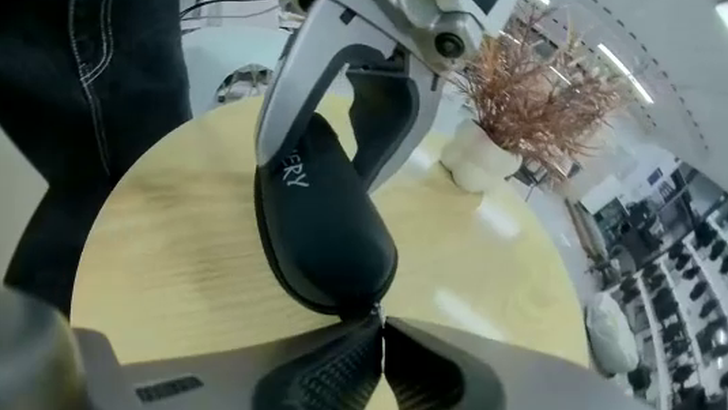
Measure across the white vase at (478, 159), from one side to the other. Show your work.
Real span ≈ 7.4 cm
Edges: (458, 187), (492, 142)
Span in pixels = √((492 − 458)² + (187 − 142)²) = 56 px
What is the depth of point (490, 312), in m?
0.174
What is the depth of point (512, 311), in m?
0.185
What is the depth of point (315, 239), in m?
0.093
